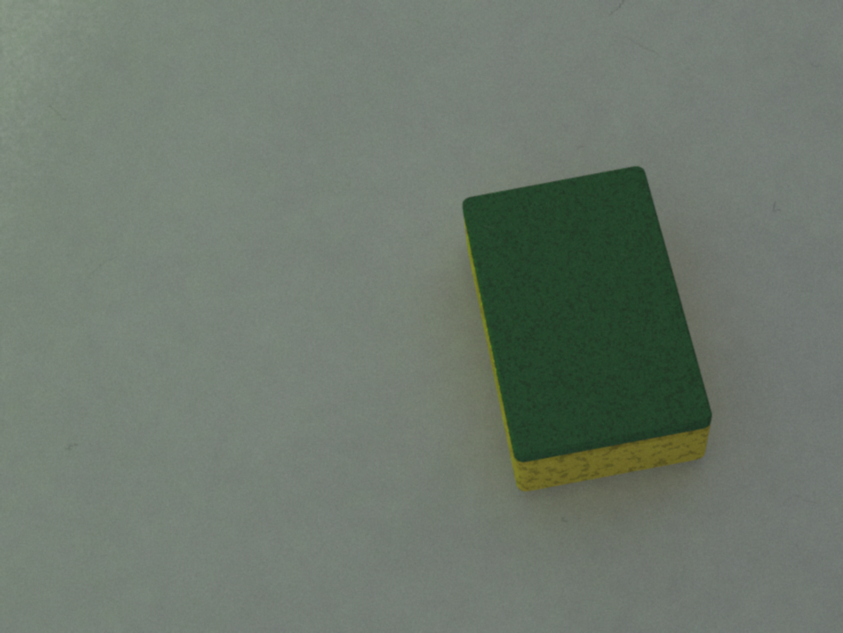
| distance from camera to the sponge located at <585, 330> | 0.52 m |
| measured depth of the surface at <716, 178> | 0.59 m |
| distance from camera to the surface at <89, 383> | 0.57 m |
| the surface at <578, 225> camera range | 0.54 m |
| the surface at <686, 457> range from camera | 0.53 m |
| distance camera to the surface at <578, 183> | 0.55 m |
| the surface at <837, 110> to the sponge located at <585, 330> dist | 0.15 m |
